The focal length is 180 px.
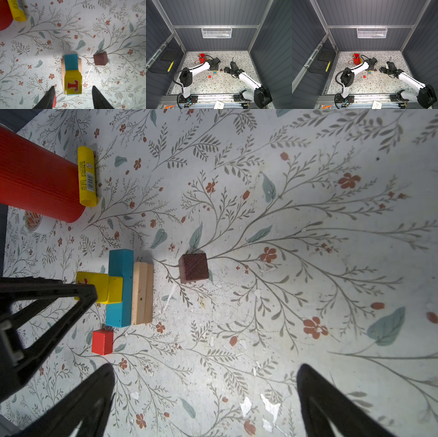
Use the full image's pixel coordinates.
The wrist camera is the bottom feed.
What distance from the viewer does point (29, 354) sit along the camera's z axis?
119 millimetres

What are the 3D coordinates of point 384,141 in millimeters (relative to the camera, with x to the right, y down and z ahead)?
(138, -104, 163)

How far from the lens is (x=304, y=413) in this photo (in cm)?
9.3

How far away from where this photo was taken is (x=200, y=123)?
0.775 feet

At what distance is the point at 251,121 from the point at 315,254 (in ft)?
0.518

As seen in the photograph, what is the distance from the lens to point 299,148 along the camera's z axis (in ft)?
0.618

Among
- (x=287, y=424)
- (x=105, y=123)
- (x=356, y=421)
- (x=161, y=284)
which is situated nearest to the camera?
(x=356, y=421)

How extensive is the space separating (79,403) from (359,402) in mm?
198

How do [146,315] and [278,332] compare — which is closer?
[278,332]

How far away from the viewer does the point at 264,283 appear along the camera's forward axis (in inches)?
7.66

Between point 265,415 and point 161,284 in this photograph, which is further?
point 161,284

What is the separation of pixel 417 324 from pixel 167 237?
254mm

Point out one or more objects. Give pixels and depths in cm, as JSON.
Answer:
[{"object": "red cube", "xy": [103, 341], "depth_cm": 26.6}]

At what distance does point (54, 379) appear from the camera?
335 millimetres

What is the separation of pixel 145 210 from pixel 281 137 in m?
0.196

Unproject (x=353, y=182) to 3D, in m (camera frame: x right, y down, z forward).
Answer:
(0.118, -0.075, 0.170)

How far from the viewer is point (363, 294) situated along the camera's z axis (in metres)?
0.163

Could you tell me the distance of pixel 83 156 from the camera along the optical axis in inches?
11.89
